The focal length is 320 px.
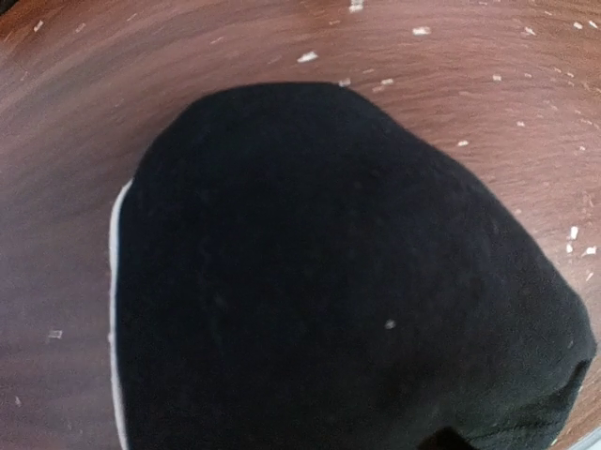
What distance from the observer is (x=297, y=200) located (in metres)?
0.09

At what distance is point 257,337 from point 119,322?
0.167 feet

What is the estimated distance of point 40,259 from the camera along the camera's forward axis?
9.1 centimetres

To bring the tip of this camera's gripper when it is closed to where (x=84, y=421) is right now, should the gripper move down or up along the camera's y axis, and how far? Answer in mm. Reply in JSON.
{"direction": "down", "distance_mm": 27}

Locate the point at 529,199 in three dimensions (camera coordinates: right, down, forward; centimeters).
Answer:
(8.3, -1.3, 9.9)

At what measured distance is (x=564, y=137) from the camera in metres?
0.10

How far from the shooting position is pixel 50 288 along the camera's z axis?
0.09m

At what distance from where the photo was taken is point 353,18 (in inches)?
3.69

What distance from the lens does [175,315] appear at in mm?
86

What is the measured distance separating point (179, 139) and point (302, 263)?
0.05 m

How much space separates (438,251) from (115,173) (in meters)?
0.11

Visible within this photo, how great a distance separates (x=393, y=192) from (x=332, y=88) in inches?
1.52

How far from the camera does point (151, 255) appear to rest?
0.09 m

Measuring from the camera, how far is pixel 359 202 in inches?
3.55

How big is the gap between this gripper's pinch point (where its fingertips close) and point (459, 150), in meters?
0.10

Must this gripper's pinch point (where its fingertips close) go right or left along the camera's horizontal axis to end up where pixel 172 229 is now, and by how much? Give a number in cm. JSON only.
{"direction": "left", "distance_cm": 4.2}

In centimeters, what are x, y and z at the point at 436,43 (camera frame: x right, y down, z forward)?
(4.7, -7.0, 9.5)

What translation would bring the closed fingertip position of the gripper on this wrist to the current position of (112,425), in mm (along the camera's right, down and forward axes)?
(-81, 25, 1)

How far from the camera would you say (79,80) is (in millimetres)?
90

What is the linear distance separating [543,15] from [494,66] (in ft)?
0.18

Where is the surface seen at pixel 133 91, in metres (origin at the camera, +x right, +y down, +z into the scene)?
(-0.061, -0.050, 0.091)

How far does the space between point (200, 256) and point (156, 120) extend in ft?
0.16
